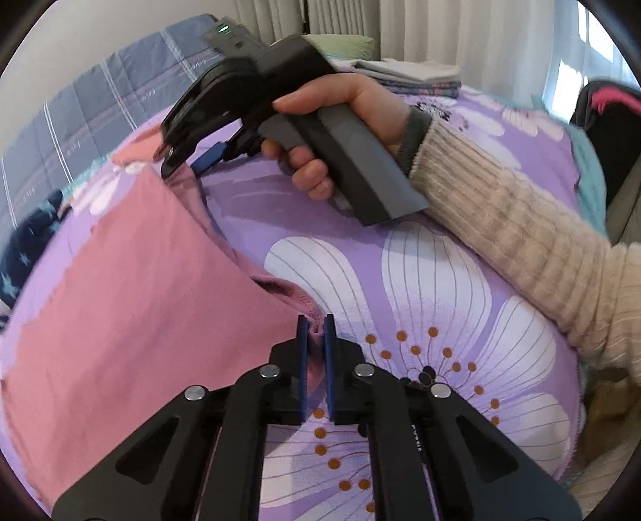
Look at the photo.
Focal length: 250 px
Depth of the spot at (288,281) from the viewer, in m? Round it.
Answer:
0.13 m
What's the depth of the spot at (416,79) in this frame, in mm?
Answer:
267 mm
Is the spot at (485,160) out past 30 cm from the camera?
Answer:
No
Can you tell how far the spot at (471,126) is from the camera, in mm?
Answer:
223 mm
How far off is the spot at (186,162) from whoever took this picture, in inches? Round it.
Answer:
9 in
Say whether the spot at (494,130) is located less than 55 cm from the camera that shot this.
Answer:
Yes
